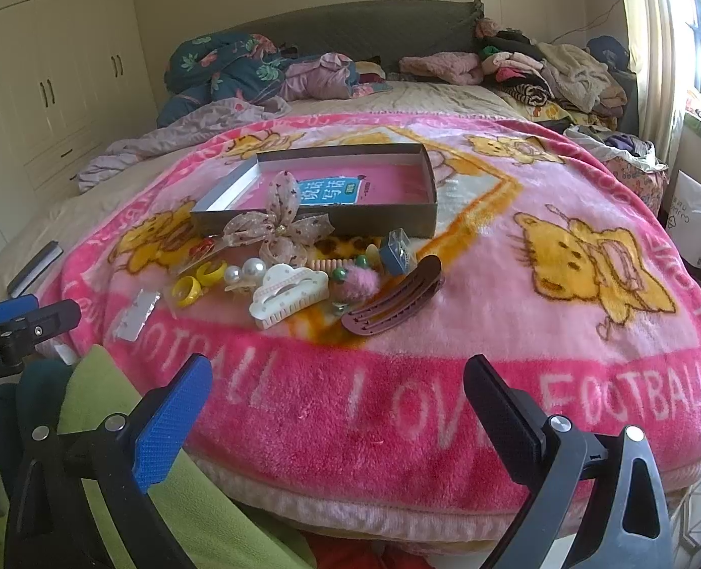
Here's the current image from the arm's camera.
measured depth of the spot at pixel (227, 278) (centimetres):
23.9
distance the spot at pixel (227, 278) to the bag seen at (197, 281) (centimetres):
3.8
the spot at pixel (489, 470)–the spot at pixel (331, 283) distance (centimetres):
16.0
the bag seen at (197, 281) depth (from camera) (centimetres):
25.3
